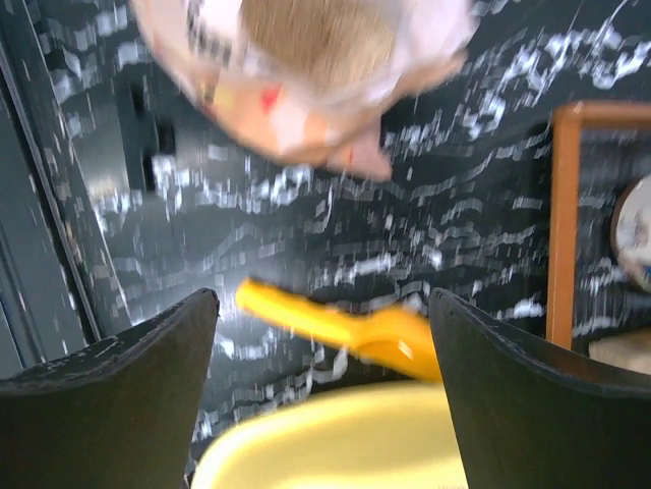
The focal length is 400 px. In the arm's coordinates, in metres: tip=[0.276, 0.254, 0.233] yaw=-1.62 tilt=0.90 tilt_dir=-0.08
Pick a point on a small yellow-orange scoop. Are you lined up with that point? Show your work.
Small yellow-orange scoop: pixel (392, 336)
Spot straight below the gripper: (319, 276)
Error right in the picture ≈ 0.058 m
Error up in the picture ≈ -0.048 m
Picture right, in the arm's axes = (cos(yaw), sin(yaw)) = (cos(-1.62), sin(-1.62)) = (-0.049, -0.999)
Picture up, in the arm's axes = (-sin(yaw), cos(yaw)) = (0.999, -0.049)
Move = error right × picture right + error up × picture up = 0.058 × (-0.049, -0.999) + (-0.048) × (0.999, -0.049) = (-0.051, -0.056) m
New position = tip + move = (0.276, 0.254) + (-0.051, -0.056) = (0.225, 0.198) m
Distance to move = √((-0.051)² + (-0.056)²) = 0.076 m
Lined up (within 0.02 m)? 0.076 ≥ 0.02, so no
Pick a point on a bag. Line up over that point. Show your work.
Bag: pixel (385, 51)
Spot straight below the gripper: (319, 276)
Error right in the picture ≈ 0.026 m
Error up in the picture ≈ 0.103 m
Picture right, in the arm's axes = (cos(yaw), sin(yaw)) = (cos(-1.62), sin(-1.62)) = (-0.049, -0.999)
Picture up, in the arm's axes = (-sin(yaw), cos(yaw)) = (0.999, -0.049)
Move = error right × picture right + error up × picture up = 0.026 × (-0.049, -0.999) + 0.103 × (0.999, -0.049) = (0.102, -0.031) m
New position = tip + move = (0.276, 0.254) + (0.102, -0.031) = (0.378, 0.223) m
Distance to move = √(0.102² + (-0.031)²) = 0.107 m
Already lined up (within 0.02 m)? 0.107 ≥ 0.02, so no
